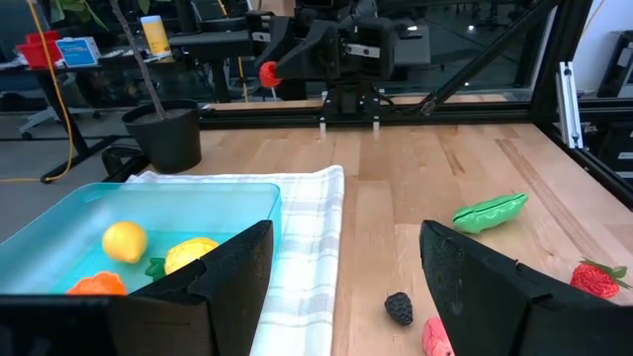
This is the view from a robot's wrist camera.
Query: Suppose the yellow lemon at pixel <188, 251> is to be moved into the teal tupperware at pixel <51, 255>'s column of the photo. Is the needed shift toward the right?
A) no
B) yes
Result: A
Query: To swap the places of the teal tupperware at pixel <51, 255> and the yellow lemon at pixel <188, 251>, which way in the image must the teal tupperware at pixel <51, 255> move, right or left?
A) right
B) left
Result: A
